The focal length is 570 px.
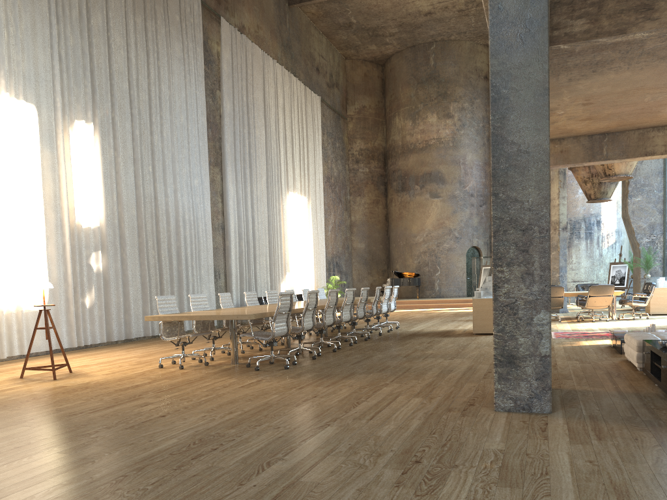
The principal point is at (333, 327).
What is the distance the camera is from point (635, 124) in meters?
10.6

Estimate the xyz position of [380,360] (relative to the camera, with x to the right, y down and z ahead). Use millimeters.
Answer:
(662, 469, 8140)

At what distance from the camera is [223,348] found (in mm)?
9040

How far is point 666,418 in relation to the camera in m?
4.30

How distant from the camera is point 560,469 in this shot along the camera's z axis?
3.25 meters

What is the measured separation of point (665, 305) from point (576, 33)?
11.9m

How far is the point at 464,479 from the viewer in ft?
10.3

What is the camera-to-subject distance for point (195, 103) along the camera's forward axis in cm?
1471

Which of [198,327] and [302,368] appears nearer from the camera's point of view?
[302,368]

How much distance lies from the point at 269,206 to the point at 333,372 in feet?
41.3

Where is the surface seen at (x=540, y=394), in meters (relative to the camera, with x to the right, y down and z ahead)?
(1.67, 0.54, 4.61)

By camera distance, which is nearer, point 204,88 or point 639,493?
point 639,493

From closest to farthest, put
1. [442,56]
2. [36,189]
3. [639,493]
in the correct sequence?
[639,493]
[36,189]
[442,56]

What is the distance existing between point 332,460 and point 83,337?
8.91 meters

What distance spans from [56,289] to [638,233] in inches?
609

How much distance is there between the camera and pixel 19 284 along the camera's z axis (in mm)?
9683

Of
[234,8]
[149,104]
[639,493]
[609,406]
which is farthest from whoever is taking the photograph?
[234,8]

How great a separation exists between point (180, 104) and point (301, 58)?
9344 millimetres

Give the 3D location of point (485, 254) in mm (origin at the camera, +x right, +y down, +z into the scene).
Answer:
(6949, -3343, 26153)

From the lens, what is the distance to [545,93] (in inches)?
174

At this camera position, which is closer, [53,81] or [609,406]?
[609,406]

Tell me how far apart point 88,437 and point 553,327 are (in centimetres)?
1063

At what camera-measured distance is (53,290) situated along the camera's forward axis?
10.5 m
